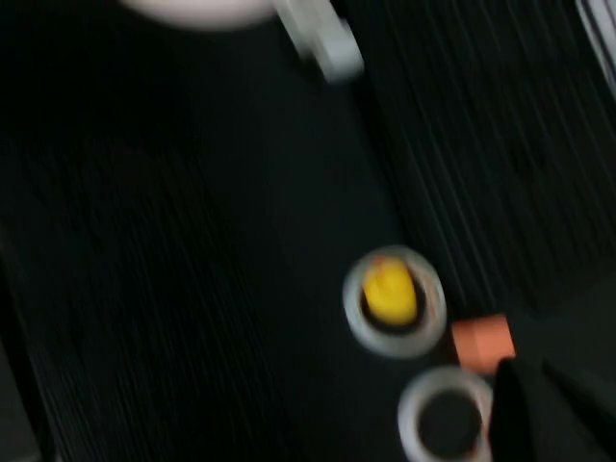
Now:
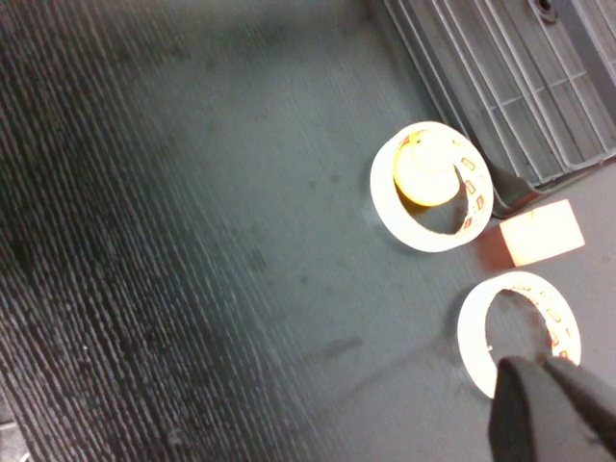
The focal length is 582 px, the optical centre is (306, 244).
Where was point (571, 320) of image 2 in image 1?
hidden
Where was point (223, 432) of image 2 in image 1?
out of view
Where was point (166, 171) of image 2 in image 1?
[183, 284]
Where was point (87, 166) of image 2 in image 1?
[128, 280]
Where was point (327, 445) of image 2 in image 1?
out of view
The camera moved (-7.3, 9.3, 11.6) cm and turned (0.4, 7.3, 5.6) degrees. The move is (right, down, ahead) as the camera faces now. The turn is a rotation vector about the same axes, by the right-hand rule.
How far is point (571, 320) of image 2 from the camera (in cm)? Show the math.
In image 1: hidden, so can't triangulate
Depth by eye ≈ 42.9 cm
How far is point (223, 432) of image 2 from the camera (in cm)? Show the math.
In image 1: out of view, so can't triangulate
Depth by eye ≈ 32.8 cm
